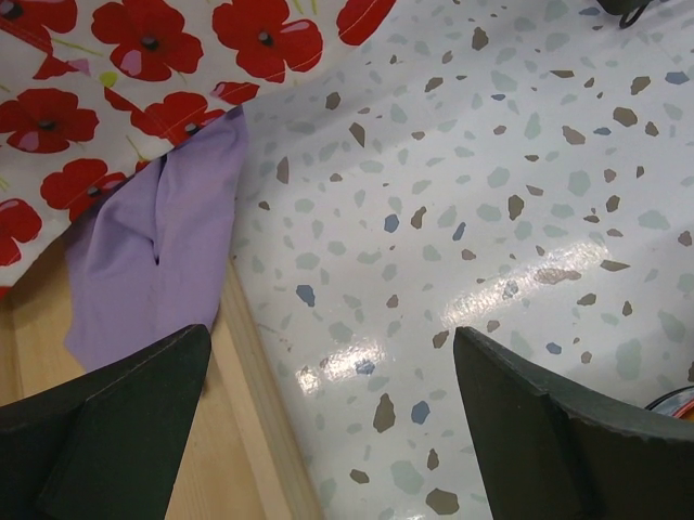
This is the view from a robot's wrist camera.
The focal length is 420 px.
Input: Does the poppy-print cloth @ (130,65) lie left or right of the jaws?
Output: Left.
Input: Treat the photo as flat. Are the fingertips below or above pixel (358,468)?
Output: Above.
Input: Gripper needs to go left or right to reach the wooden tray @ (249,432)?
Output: Left.
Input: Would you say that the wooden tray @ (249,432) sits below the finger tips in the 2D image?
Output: Yes.
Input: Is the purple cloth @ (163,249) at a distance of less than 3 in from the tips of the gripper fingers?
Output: No.
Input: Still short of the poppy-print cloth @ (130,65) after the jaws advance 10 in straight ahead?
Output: No.
